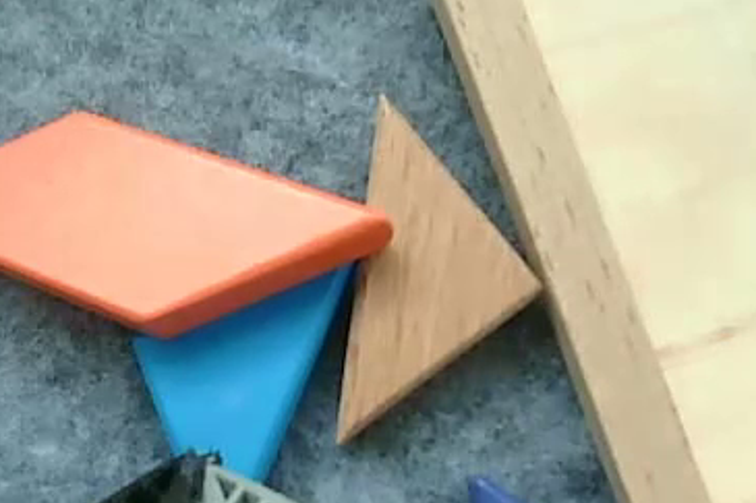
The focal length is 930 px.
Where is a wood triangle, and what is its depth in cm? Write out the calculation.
Location: (425, 274)
Opposite edges: (360, 270), (539, 293)
Size in pixels = sqrt((539 - 360)^2 + (293 - 270)^2) = 180 px
Real size: about 2.3 cm
Depth = focal length * real size / size in pixels = 930 * 2.3 / 180 = 11.9 cm
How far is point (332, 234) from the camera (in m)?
0.12
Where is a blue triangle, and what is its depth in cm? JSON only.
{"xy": [241, 377], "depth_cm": 12.4}
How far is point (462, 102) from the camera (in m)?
0.13
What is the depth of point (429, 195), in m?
0.12
